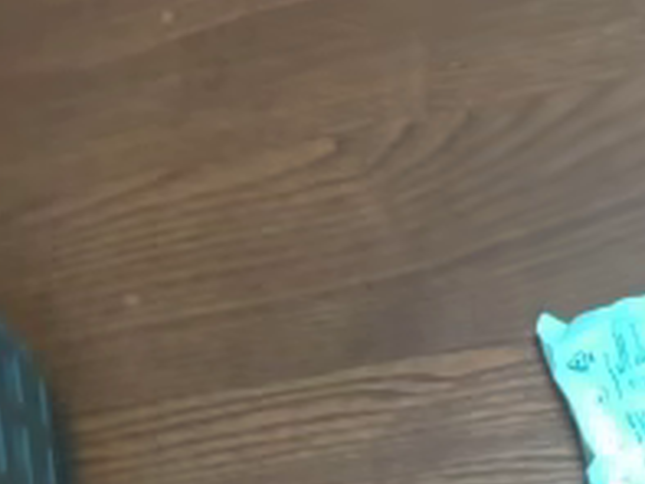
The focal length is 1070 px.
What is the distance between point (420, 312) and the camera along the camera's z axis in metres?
0.471

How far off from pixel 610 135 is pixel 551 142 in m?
0.027

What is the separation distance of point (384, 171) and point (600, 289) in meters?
0.120

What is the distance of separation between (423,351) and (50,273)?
0.193 meters

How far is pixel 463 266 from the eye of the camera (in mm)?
476

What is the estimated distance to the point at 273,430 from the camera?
18.30 inches

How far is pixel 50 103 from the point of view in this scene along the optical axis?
591mm

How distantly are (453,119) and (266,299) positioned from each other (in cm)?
12.4

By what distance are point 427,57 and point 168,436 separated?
0.222 meters

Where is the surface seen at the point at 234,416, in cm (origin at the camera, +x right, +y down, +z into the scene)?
(-3.8, 7.8, 47.4)

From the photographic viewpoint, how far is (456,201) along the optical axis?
0.493 meters

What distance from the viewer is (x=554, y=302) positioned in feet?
1.493

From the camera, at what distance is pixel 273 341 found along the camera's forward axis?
0.486m

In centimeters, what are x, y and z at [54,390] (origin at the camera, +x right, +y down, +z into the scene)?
(-12.1, 7.0, 50.5)

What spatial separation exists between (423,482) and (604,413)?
0.268 ft

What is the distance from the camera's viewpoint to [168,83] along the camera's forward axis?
575mm

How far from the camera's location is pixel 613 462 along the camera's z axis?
0.393 m

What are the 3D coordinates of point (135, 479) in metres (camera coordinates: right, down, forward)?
(-0.080, 0.105, 0.473)
